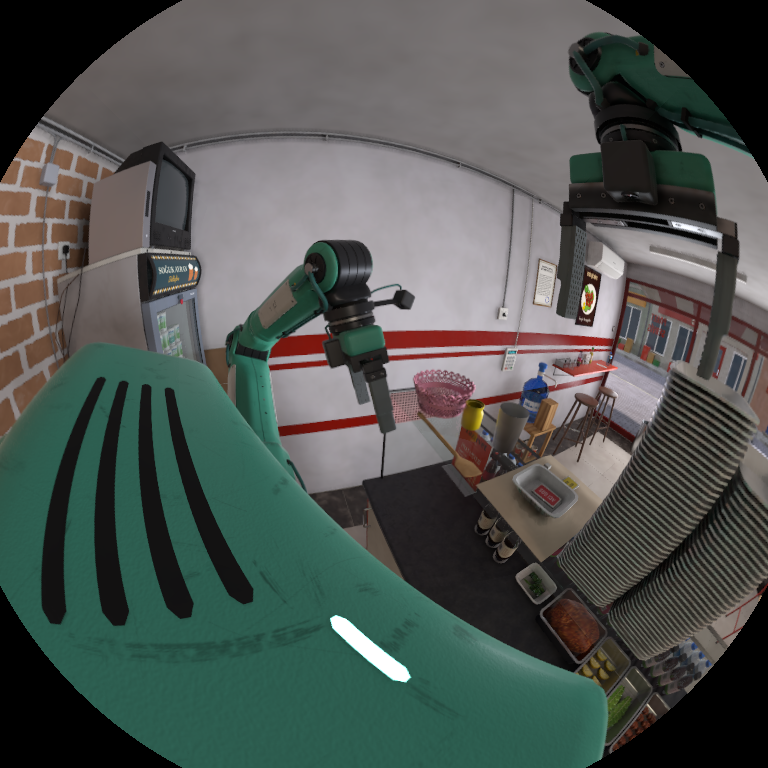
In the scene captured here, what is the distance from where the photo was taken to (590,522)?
26.9 centimetres

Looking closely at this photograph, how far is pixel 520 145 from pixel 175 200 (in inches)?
70.09

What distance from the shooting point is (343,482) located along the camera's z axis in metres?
2.124

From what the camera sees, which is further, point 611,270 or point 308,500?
point 611,270

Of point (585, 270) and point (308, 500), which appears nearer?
point (308, 500)

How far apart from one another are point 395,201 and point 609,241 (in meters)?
2.766

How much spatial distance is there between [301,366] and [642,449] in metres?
1.626

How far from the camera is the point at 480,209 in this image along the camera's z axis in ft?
4.940

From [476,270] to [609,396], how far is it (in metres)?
2.589

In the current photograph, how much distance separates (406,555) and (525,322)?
6.956 feet

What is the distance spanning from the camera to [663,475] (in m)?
0.169

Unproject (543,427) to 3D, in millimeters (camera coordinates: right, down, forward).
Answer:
(1481, 404, 2095)

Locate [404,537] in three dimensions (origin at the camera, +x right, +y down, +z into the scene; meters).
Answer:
(0.076, 0.570, 0.855)

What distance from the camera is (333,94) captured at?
2.008ft

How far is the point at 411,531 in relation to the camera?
88.1 cm

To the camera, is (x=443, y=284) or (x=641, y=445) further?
(x=443, y=284)

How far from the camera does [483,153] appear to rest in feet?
3.573

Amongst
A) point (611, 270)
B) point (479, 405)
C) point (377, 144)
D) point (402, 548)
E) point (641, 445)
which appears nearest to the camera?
point (641, 445)

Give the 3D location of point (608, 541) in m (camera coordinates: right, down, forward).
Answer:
(0.317, 0.223, 0.223)

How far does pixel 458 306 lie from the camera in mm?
1786

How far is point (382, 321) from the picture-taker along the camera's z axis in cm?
164.5

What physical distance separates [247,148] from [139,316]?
3.613 feet

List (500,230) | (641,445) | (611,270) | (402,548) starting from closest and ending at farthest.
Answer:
(641,445) → (402,548) → (500,230) → (611,270)
